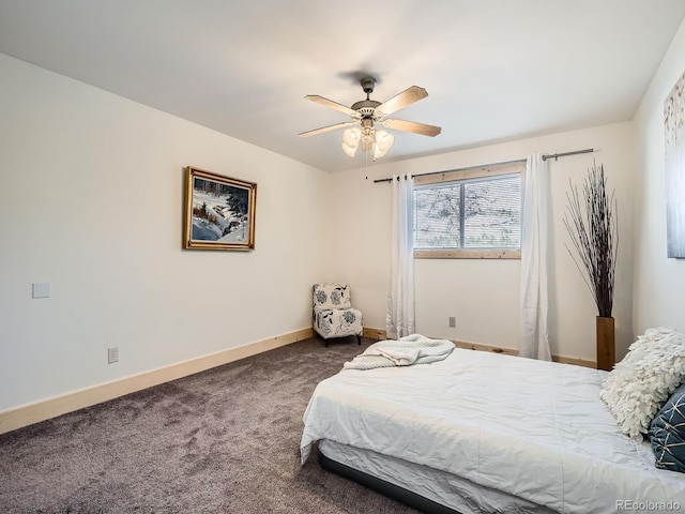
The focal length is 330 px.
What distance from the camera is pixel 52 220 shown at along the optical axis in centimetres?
245

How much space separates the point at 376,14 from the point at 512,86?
139 cm

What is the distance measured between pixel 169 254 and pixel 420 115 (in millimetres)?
2781

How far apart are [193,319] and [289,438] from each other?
1801 millimetres

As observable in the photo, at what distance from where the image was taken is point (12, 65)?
2.26 meters

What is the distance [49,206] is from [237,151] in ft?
6.23

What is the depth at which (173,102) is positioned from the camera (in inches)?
115

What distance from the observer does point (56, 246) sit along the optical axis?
246cm

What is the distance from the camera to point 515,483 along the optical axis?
1.29m

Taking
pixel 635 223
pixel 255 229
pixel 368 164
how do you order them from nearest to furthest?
pixel 635 223, pixel 255 229, pixel 368 164

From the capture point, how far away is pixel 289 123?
336cm

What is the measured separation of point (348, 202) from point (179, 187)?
255cm

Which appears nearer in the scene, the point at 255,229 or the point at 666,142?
the point at 666,142

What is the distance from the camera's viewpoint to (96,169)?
2.67 metres

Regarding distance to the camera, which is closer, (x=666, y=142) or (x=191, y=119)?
(x=666, y=142)

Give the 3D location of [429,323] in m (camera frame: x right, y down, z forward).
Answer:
(1.16, 0.89, 4.34)

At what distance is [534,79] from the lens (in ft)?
8.20

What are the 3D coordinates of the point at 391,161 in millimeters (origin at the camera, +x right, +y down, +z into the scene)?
(699, -1374, 4668)

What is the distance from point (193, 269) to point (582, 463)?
335 centimetres

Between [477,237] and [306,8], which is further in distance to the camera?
[477,237]

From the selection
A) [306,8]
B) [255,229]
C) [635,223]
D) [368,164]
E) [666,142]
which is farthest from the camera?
[368,164]

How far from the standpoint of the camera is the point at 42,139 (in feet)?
7.86

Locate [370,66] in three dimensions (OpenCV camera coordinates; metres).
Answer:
(0.20, -1.36, 2.33)
